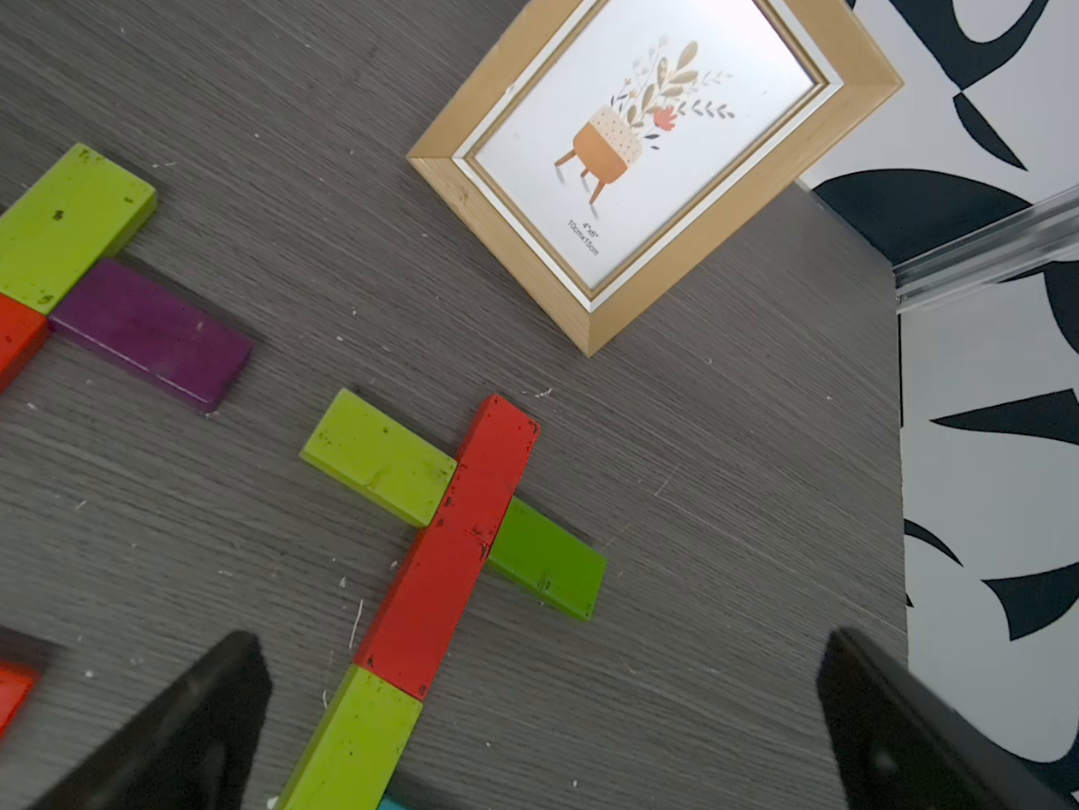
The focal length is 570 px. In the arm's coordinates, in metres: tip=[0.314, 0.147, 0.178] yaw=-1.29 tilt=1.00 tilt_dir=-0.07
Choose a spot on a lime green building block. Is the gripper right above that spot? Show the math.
Lime green building block: pixel (358, 447)
Where the gripper would land: (356, 638)
Gap right in the picture ~ -0.012 m
Gap up in the picture ~ 0.066 m
Picture right, in the arm's axes = (cos(yaw), sin(yaw)) = (cos(-1.29), sin(-1.29)) = (0.277, -0.961)
Picture up, in the arm's axes = (-sin(yaw), cos(yaw)) = (0.961, 0.277)
Move = gap right * picture right + gap up * picture up = -0.012 * (0.277, -0.961) + 0.066 * (0.961, 0.277) = (0.060, 0.030) m
Target = tip + move = (0.314, 0.147) + (0.060, 0.030) = (0.374, 0.177) m
Distance to move = sqrt(0.060**2 + 0.030**2) = 0.067 m
Lined up (within 0.02 m)? 0.067 >= 0.02, so no
